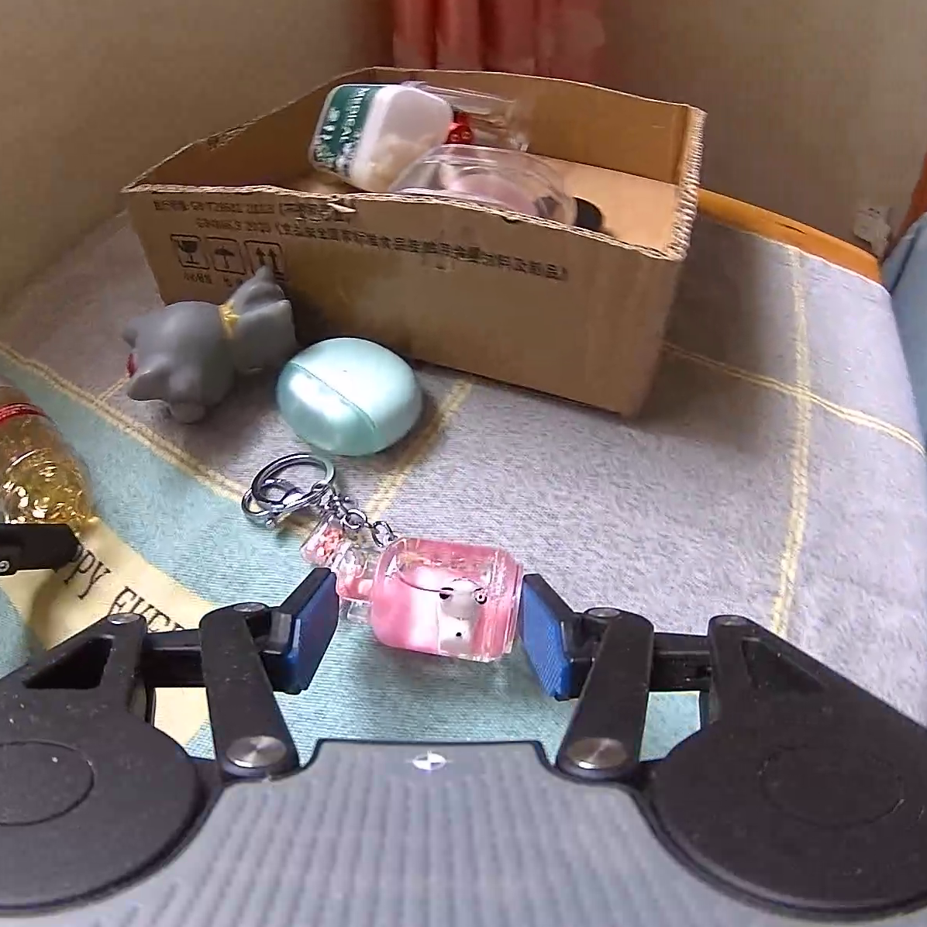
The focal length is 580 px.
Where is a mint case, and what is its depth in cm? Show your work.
Position in the image: (349, 406)
Opposite edges: (298, 437), (398, 357)
Apparent size = √((398 − 298)² + (437 − 357)²) = 128 px
True size ≈ 4.9 cm
Depth = focal length × true size / apparent size = 580 × 4.9 / 128 = 22.2 cm
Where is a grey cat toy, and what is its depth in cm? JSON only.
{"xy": [205, 366], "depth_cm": 21.4}
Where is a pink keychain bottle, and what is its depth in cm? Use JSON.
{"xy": [445, 602], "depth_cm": 12.9}
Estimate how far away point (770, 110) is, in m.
0.910
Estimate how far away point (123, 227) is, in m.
0.367
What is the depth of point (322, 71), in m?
0.559
